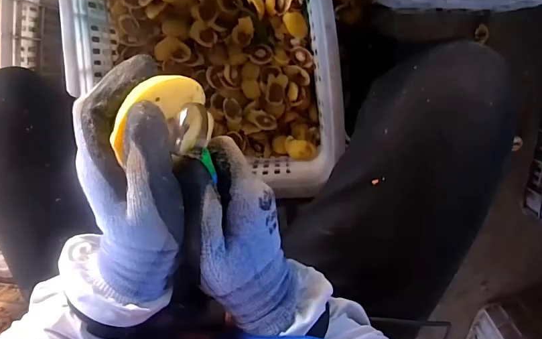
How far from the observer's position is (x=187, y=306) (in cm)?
31.2

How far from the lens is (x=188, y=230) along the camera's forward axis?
247 mm

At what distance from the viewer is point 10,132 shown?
0.334 meters

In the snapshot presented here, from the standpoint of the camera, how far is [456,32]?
2.341 feet

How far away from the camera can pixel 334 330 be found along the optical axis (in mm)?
308

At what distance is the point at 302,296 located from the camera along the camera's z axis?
0.297m

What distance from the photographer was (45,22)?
0.583m

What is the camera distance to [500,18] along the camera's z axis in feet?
2.247

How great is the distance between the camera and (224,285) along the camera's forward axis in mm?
265

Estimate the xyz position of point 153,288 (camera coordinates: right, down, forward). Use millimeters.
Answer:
(-76, 84, 270)
